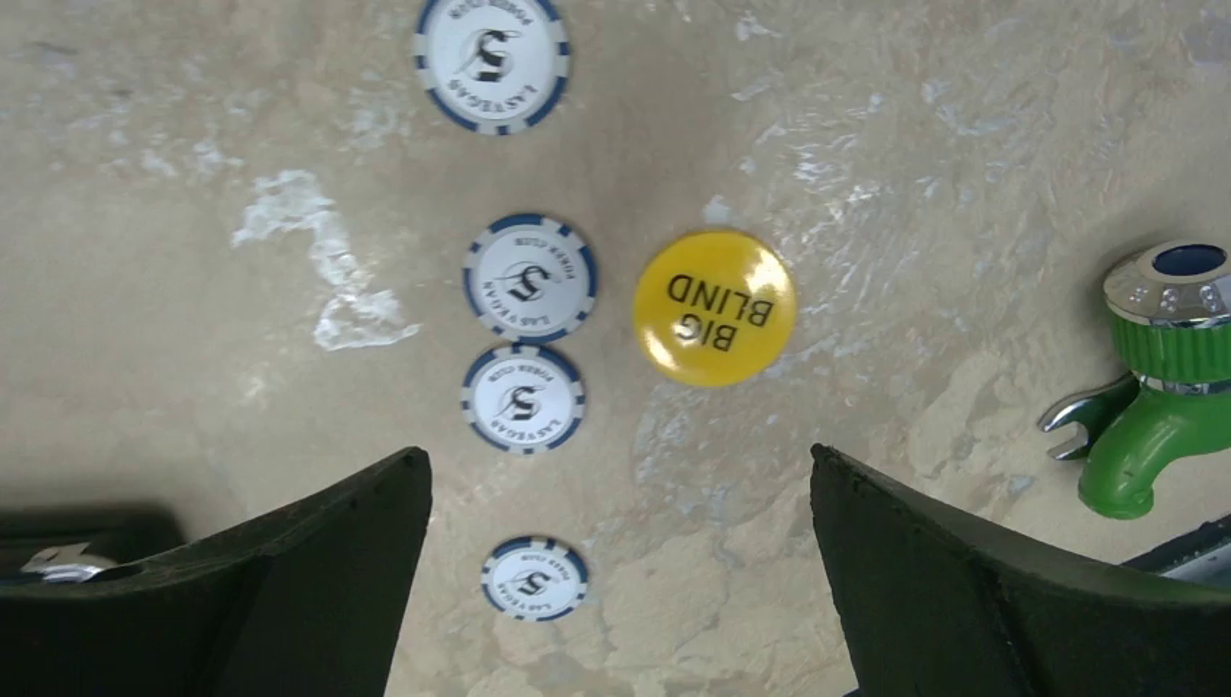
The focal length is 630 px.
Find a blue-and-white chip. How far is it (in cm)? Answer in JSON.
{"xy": [489, 42], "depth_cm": 16.3}
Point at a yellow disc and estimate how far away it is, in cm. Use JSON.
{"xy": [716, 289], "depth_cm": 18.9}
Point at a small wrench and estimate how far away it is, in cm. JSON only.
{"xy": [1088, 410], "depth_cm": 21.2}
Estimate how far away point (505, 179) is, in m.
0.18
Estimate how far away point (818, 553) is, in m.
0.24
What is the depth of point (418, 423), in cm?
21.1
